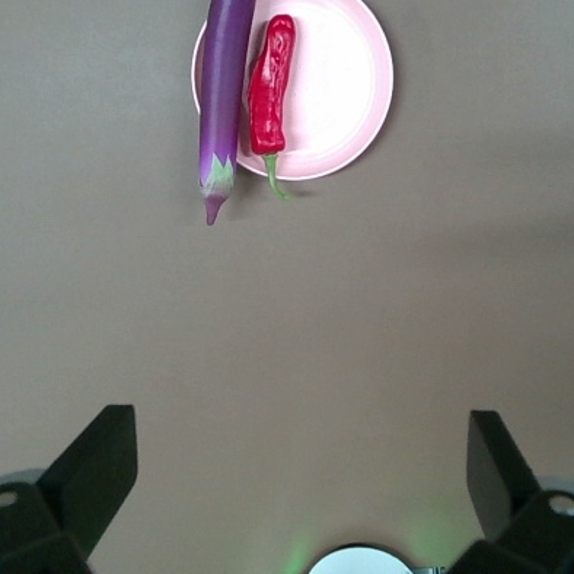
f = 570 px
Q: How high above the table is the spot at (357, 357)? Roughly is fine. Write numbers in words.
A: Zero centimetres
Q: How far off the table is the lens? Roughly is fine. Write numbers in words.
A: Fifty-nine centimetres
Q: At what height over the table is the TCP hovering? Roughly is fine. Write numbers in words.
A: Forty-five centimetres
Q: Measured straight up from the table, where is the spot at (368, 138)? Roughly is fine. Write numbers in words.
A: Two centimetres
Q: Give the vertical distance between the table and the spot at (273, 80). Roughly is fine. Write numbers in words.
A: Four centimetres
